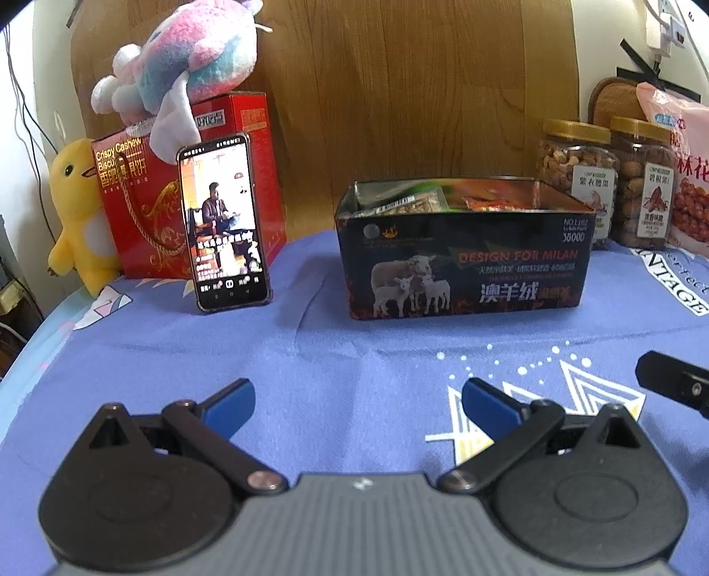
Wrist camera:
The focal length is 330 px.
What's the camera's distance to the spot at (290,327)? Report lengths in cm. No need to be exact.
Answer: 25 centimeters
How far is the spot at (142,360) away from the spot at (282,73)? Report lengths in cm. No need to be exact.
Answer: 36 centimeters
What depth would a depth sensor at the camera report for the spot at (95,383)? Report lengths in cm. No need to be exact.
Answer: 21 centimeters
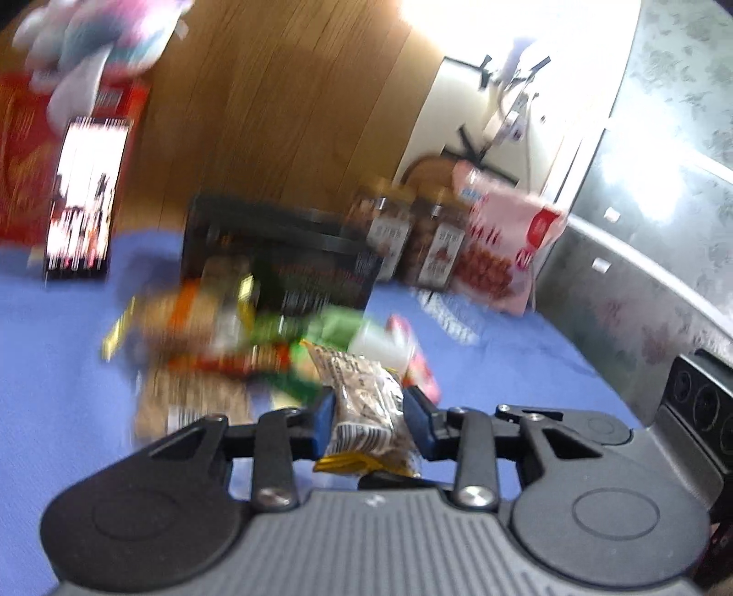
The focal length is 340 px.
What's the camera's distance to the spot at (565,433)? Report lengths in cm. No need to be exact.
Answer: 8 centimeters
How far is the spot at (565,433) away from the spot at (532,160)? Report lengths in cm. No need to be exact.
Answer: 75 centimeters
What depth would a depth sensor at the camera report for the spot at (532,160)? Report lengths in cm. No need to be exact.
Answer: 65 centimeters
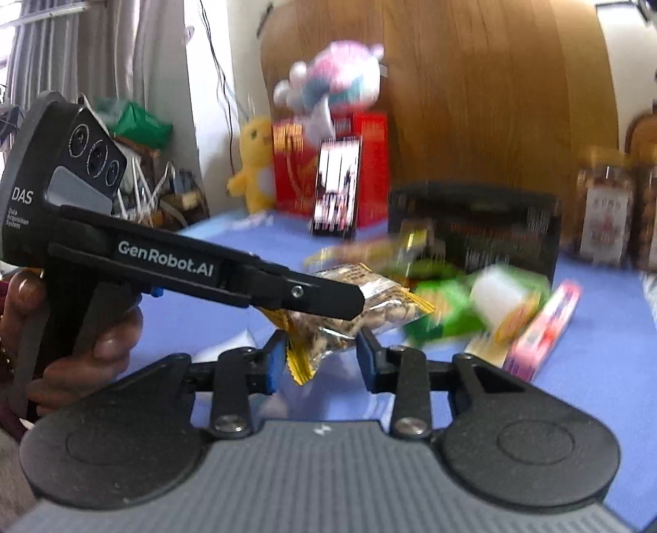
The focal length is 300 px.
What's the camera's distance to the spot at (446,206)? Report lengths in cm. No need to be exact.
Answer: 29 centimeters
How far is the spot at (349,329) away from the spot at (480,227)? Report lengths in cm. No need to be exact.
Answer: 20 centimeters
What depth would a depth sensor at the camera report for the spot at (480,227)? Report lengths in cm. No need to be exact.
Answer: 27 centimeters
